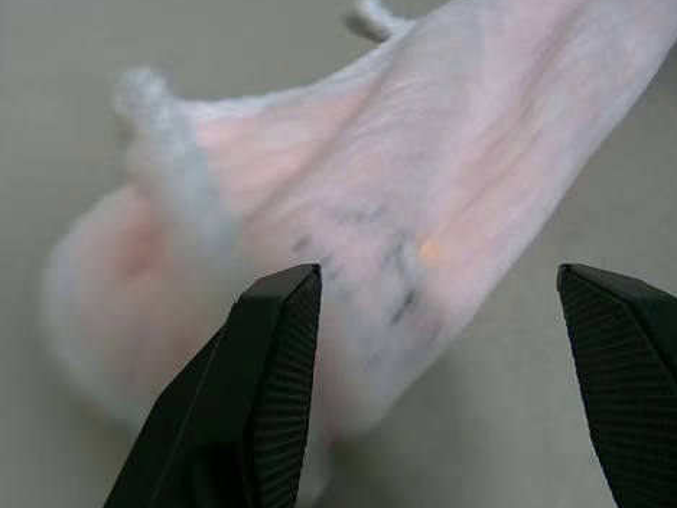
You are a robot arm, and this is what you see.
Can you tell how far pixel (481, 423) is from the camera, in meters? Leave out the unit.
0.152
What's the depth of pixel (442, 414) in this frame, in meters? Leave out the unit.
0.150
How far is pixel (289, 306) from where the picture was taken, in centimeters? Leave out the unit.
7.9
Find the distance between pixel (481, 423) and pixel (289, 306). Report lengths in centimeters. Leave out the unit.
9.5
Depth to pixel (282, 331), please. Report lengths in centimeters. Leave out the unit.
7.4
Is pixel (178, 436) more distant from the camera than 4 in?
No
